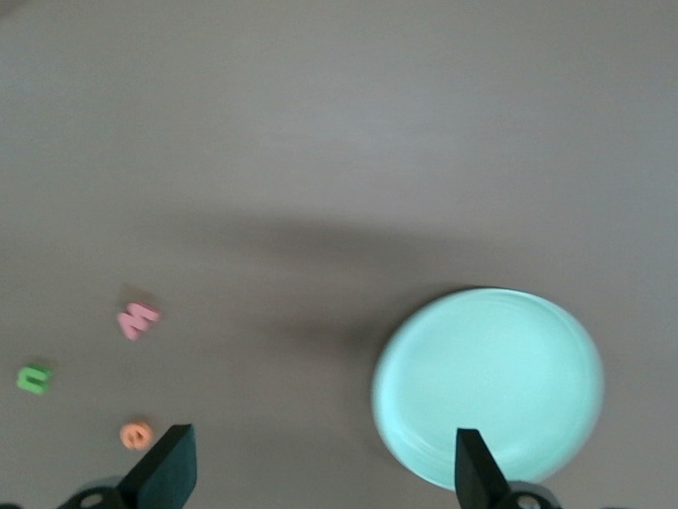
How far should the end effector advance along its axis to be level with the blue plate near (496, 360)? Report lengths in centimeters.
24.0 cm.

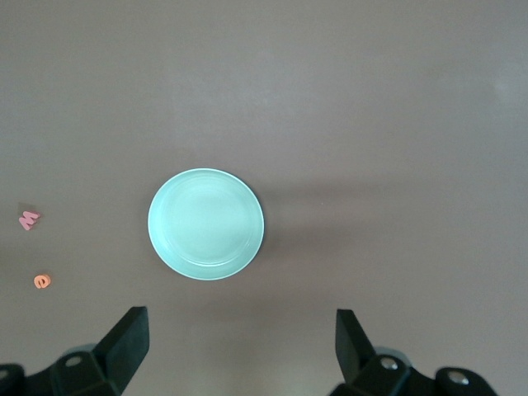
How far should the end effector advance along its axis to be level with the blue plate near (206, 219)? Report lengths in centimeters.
40.1 cm.

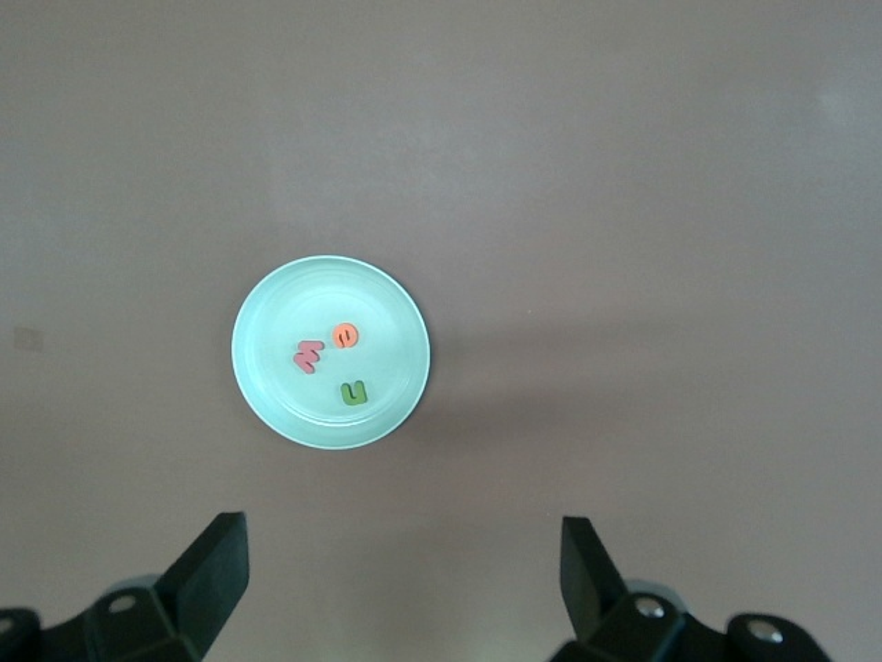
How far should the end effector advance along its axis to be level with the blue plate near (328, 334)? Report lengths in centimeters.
39.1 cm.

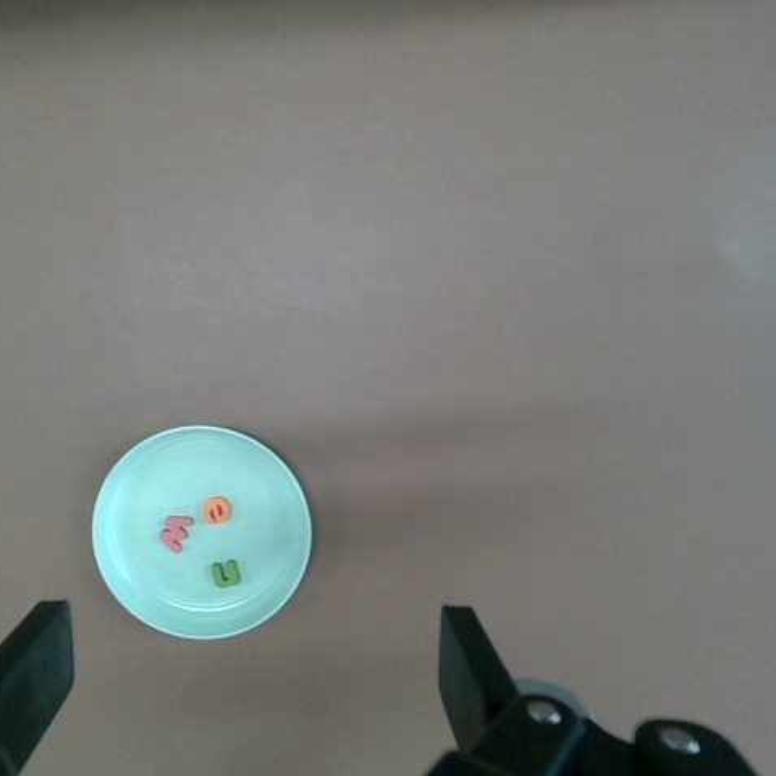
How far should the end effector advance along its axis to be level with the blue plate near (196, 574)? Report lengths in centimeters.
40.9 cm.

